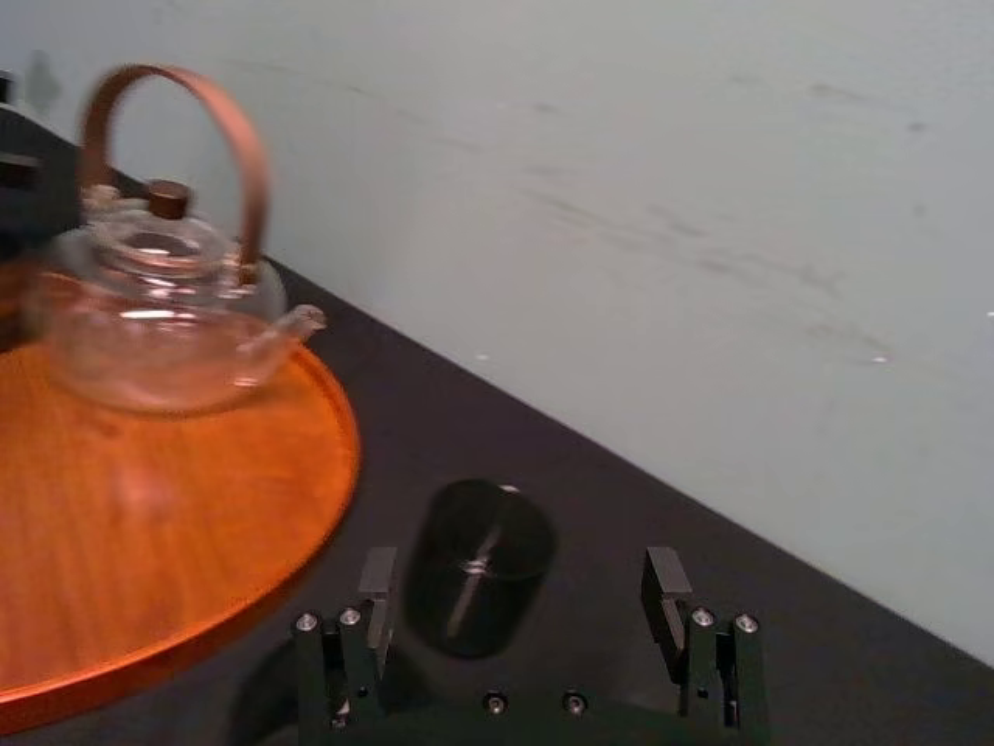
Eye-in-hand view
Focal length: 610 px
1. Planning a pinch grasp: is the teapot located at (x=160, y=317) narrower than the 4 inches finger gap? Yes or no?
No
